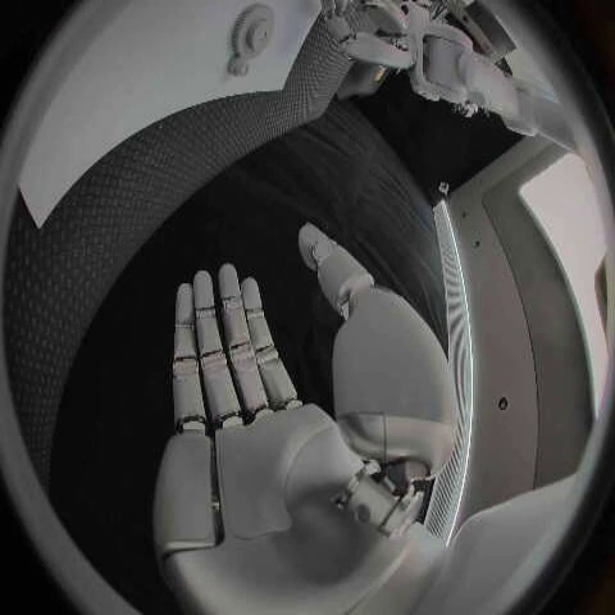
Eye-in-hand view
range to point <223, 162> = 10.1 in
closest to lens, point <177, 188> or point <171, 159> = point <171, 159>
further back: point <160, 196> or point <258, 118> = point <258, 118>
point <178, 173> depth from viewpoint = 6.9 in
sensor-to-point <173, 192> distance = 7.4 in
straight-line distance point <258, 118> to point <223, 162> = 3.9 in
